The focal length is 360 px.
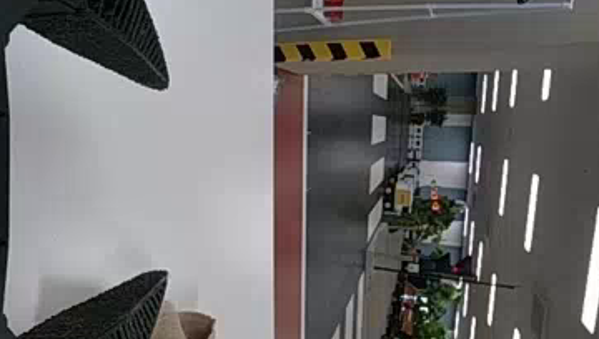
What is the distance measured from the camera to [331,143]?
4027 mm

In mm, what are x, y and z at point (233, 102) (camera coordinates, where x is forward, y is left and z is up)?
(458, 82, 84)

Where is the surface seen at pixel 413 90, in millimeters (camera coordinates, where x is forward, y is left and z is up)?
(11659, -3714, 2568)

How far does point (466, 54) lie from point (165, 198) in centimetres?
200.4

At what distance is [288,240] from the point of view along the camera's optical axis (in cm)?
288.8

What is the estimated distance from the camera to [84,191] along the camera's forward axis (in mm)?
269

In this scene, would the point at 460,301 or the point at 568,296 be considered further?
the point at 460,301

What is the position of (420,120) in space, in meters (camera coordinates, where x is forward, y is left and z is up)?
(11.651, -3.936, 1.597)

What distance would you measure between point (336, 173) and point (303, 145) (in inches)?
51.80

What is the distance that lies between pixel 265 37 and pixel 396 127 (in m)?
9.973

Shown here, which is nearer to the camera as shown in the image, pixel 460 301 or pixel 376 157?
pixel 376 157

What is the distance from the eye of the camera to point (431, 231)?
8.777 metres

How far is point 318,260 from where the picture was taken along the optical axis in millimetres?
3726

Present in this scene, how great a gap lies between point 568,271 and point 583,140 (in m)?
1.562

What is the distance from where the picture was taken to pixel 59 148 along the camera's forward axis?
250 mm

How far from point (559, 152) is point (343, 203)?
3.048 metres

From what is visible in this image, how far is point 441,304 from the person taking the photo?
1130.7 cm

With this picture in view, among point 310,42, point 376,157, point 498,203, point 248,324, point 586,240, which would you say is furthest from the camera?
point 498,203

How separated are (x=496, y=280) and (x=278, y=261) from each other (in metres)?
7.073

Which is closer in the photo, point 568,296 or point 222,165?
point 222,165

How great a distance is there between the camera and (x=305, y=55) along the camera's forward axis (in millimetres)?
2163

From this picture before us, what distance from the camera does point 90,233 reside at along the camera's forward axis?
0.275 metres

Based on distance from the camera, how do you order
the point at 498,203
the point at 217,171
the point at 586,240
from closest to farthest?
1. the point at 217,171
2. the point at 586,240
3. the point at 498,203
